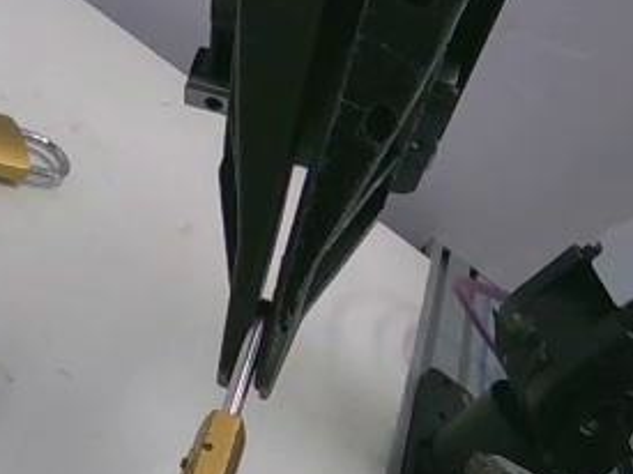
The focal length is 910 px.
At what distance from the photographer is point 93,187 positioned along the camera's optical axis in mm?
517

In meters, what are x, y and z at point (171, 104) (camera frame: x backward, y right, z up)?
(-0.667, -0.106, 0.095)

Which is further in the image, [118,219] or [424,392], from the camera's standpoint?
[424,392]

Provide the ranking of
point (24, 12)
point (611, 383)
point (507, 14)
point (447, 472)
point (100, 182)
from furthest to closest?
point (507, 14)
point (24, 12)
point (100, 182)
point (447, 472)
point (611, 383)

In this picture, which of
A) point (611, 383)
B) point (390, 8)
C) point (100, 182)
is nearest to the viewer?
point (390, 8)

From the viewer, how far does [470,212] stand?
78.1 cm

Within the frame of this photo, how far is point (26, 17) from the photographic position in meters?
0.630

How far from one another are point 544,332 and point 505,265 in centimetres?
34.5

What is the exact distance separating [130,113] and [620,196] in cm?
39.2

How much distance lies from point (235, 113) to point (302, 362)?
11.89 inches

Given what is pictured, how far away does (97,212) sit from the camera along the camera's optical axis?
0.502 m

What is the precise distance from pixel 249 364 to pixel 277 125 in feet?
0.206

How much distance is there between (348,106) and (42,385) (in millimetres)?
215

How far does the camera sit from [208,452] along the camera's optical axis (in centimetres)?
20.5

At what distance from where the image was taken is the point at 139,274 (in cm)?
48.3

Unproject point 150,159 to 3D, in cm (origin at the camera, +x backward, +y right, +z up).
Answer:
(-58.5, -10.7, 4.9)

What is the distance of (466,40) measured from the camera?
253 mm

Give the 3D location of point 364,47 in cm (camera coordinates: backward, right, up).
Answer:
(-22.0, 1.0, 4.3)

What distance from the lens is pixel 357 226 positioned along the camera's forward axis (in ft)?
0.919

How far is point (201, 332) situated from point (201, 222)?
0.348 ft

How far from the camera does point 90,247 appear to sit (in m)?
0.474

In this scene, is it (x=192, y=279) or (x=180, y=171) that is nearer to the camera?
(x=192, y=279)

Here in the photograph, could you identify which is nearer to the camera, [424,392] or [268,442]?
[268,442]
